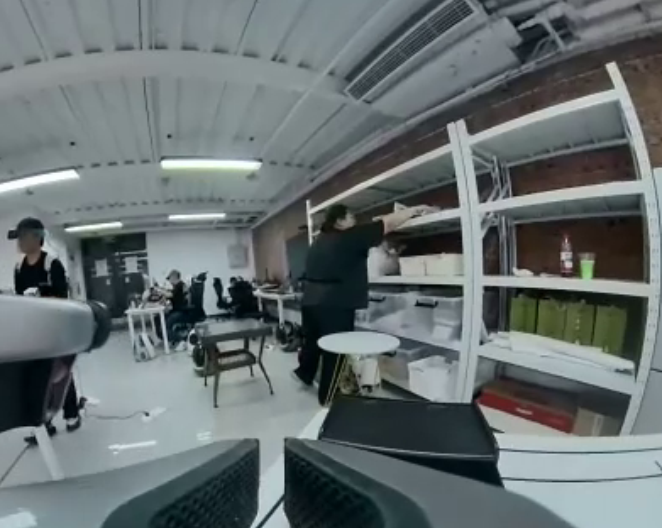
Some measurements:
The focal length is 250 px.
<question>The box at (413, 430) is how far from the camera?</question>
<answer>1.1 ft.</answer>
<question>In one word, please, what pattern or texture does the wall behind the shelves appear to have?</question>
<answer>Brick</answer>
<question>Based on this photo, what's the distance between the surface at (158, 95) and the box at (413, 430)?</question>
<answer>9.9 ft.</answer>
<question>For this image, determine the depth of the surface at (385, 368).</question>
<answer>7.0 ft.</answer>
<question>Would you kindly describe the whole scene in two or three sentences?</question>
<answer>The view is a wide-angle look across a room with a pale, glossy floor, a ribbed white ceiling and strip lights. On the right, a person in dark clothes reaches toward white shelves holding bins, green bags, a bottle and a green cup. Small tables stand in the middle, a person in a cap stands at the left, and more people are near tables at the back.</answer>
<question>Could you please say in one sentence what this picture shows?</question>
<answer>It shows a bright indoor workspace where a person in dark clothes reaches toward a tall white shelving unit, with other people in the background and gripper jaws at the bottom edge.</answer>
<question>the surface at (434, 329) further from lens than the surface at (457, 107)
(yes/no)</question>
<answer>No.</answer>
